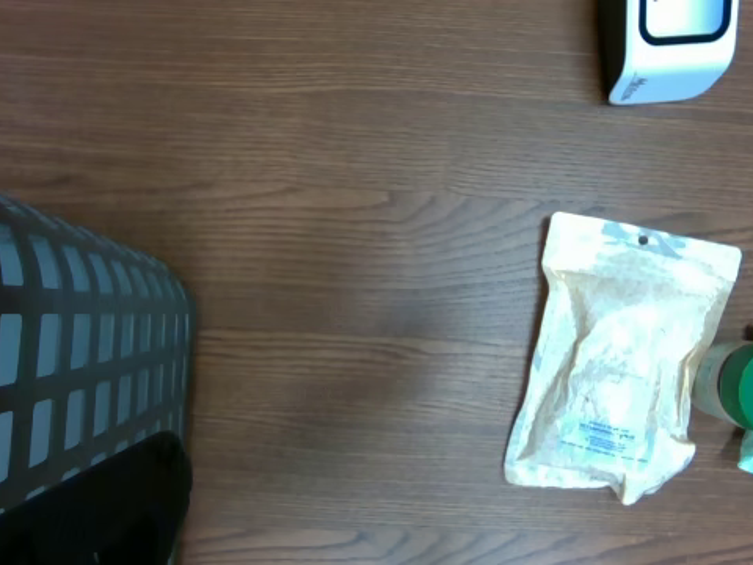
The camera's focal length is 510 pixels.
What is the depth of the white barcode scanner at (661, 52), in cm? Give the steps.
True span ≈ 10.1 cm
Edges: (601, 52), (733, 52)
Span in pixels = 733 - 601 = 132 px
Depth = focal length × true span / span in pixels = 510 × 10.1 / 132 = 39.0 cm
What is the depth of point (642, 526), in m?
0.436
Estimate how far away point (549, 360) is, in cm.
42.2
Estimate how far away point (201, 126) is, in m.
0.424
